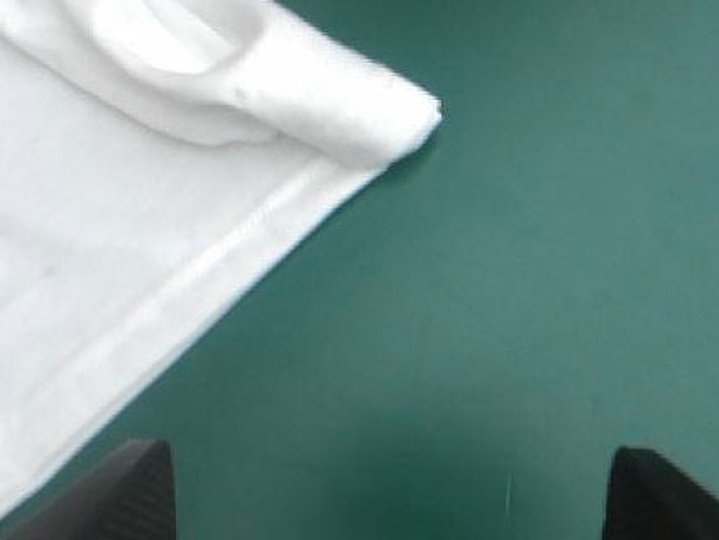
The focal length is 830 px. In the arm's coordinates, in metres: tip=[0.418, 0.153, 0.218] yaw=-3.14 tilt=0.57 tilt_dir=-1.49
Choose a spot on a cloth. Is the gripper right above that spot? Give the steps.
Cloth: at (90, 136)
Where the gripper would land: (401, 481)
Error right in the picture ~ -0.105 m
Error up in the picture ~ 0.109 m
Picture right, in the arm's axes = (cos(yaw), sin(yaw)) = (cos(-3.14), sin(-3.14)) = (-1.000, -0.002)
Picture up, in the arm's axes = (-sin(yaw), cos(yaw)) = (0.002, -1.000)
Move = error right * picture right + error up * picture up = -0.105 * (-1.000, -0.002) + 0.109 * (0.002, -1.000) = (0.105, -0.109) m
Target = tip + move = (0.418, 0.153) + (0.105, -0.109) = (0.523, 0.044) m
Distance to move = sqrt(0.105**2 + (-0.109)**2) = 0.151 m
Lined up (within 0.02 m)? 0.151 >= 0.02, so no
